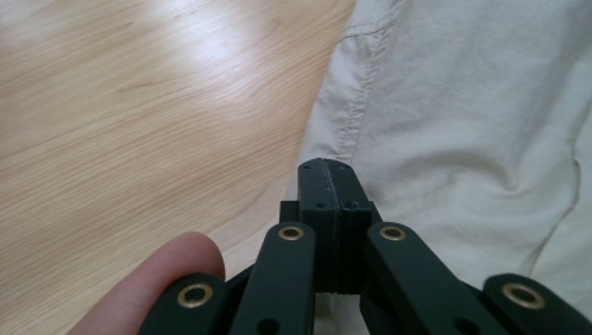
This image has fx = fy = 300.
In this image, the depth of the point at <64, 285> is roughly 10.9 cm.
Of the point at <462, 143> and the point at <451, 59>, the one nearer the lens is the point at <462, 143>.
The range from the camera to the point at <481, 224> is 9.2 cm.
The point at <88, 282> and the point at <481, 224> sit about 13.5 cm from each other.
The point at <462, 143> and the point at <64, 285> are 15.3 cm apart.
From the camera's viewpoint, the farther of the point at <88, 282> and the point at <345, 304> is the point at <88, 282>.
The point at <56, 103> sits 15.6 cm from the camera.
